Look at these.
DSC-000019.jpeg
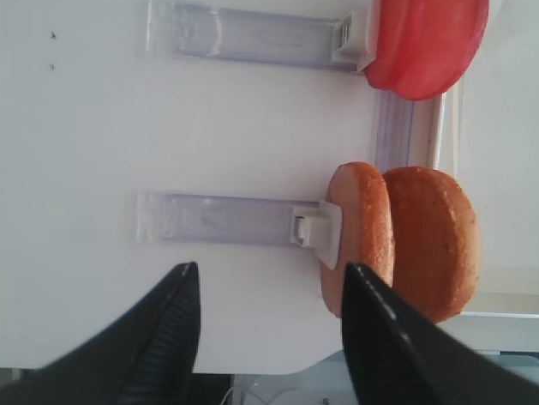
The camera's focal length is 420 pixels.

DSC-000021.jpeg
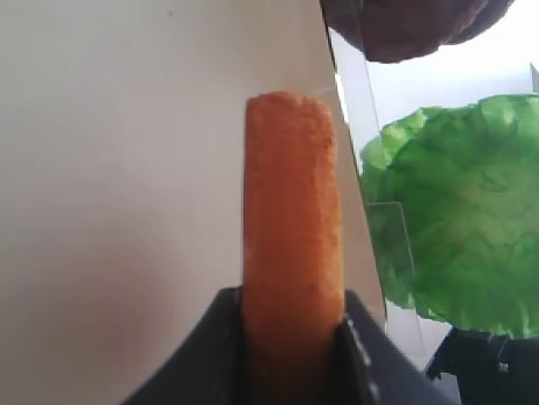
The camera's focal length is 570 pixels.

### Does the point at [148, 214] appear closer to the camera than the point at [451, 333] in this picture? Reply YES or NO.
YES

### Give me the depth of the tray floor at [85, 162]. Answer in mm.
162 millimetres

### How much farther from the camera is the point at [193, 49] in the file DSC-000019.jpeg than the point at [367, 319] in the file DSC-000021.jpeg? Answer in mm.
184 millimetres

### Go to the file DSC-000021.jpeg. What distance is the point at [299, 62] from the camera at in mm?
230 millimetres

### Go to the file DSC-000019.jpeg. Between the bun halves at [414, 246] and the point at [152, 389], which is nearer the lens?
The point at [152, 389]

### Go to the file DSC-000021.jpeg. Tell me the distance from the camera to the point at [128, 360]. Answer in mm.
173 millimetres

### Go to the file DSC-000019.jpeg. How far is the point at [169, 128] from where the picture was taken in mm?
289 millimetres

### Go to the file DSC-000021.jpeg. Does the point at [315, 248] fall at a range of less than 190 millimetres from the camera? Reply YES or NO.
YES

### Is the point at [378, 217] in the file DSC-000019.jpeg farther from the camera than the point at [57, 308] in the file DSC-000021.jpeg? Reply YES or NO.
YES

